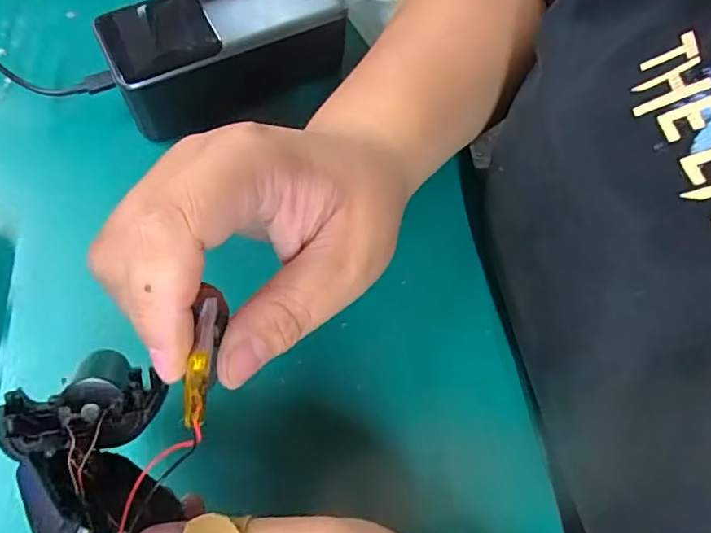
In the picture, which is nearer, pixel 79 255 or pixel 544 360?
pixel 544 360

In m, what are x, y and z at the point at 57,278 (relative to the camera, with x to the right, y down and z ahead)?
(-0.157, 0.006, 0.269)

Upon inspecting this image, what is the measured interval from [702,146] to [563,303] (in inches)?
2.96

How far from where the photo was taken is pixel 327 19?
0.278 m

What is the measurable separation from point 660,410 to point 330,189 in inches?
5.15

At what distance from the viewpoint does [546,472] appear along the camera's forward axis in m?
0.247

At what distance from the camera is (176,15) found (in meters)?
0.270

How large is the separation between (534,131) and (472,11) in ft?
0.267

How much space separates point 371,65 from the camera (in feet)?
0.829

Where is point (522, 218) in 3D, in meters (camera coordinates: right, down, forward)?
(0.072, -0.021, 0.231)

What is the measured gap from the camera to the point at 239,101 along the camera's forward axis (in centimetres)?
29.0

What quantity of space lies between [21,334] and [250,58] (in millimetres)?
180

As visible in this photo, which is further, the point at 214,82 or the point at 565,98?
the point at 214,82

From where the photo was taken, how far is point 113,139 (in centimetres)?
29.1

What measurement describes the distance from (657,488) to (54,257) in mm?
285

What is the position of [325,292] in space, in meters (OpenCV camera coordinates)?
(-0.010, 0.008, 0.161)

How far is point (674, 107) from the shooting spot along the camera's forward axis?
17.7 centimetres

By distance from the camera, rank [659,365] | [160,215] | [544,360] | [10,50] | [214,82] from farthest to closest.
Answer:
[10,50], [214,82], [544,360], [659,365], [160,215]

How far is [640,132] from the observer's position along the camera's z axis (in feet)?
0.606

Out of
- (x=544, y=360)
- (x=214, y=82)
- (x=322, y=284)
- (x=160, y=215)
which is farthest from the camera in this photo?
(x=214, y=82)

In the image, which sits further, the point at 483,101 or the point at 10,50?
the point at 10,50

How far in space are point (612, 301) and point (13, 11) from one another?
1.257 feet

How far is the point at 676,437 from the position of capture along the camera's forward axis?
17.6cm
